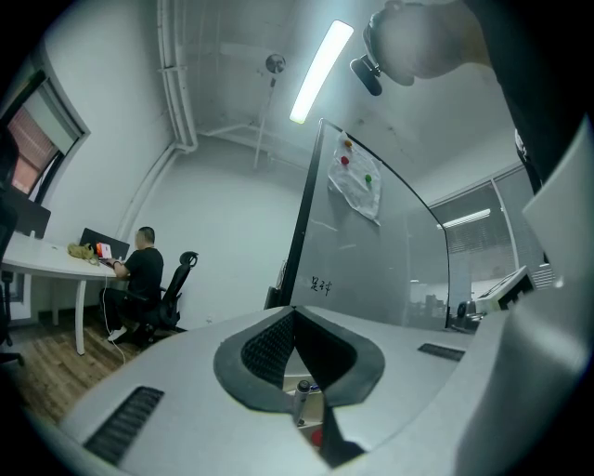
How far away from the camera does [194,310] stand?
1.567 meters

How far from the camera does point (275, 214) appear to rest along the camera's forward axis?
7.494 feet

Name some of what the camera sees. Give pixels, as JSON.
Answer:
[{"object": "seated person", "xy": [143, 270]}]

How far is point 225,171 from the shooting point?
2.096m

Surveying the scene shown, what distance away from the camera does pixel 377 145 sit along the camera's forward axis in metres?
2.032

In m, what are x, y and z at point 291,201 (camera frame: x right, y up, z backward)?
(-0.065, 0.654, -2.446)

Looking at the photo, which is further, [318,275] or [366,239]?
[366,239]

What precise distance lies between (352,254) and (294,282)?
0.520 feet

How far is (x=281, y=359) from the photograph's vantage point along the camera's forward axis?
0.079 m

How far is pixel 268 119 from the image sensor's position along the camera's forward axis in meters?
1.934

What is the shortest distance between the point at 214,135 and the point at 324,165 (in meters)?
2.940

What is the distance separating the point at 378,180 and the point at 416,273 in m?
0.387

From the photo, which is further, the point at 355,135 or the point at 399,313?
the point at 355,135

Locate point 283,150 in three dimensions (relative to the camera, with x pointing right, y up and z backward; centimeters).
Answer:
(-22.5, 165.0, -237.3)

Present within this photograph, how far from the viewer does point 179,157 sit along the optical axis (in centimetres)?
180.9

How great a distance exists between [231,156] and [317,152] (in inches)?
99.02

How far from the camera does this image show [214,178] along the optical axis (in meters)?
2.010

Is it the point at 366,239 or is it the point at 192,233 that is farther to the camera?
the point at 192,233
